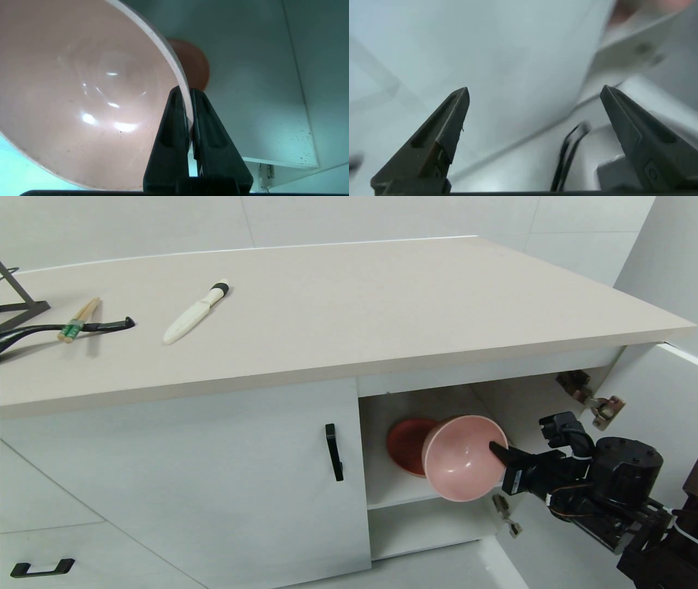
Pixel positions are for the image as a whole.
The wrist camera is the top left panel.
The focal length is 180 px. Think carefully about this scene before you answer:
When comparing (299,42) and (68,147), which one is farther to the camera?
(299,42)

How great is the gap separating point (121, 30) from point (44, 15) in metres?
0.058

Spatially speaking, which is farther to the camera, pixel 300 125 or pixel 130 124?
pixel 300 125

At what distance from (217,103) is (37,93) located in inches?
9.41

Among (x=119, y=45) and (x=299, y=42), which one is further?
(x=299, y=42)

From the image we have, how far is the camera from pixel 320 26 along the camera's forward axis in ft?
0.767

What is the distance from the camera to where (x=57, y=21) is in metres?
0.135

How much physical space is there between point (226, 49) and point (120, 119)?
0.896ft

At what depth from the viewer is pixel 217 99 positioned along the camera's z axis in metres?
0.301

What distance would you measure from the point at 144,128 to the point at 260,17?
381mm

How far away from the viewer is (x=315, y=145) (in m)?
0.227

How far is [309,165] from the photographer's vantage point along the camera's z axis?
0.228 metres

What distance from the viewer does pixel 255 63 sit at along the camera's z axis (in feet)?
1.095

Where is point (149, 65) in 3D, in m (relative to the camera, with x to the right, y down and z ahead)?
(-0.019, -0.025, 0.143)

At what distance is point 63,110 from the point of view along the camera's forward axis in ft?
0.546

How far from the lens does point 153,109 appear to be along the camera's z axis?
157 millimetres

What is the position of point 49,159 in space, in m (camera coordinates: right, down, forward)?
(-0.107, 0.053, 0.155)
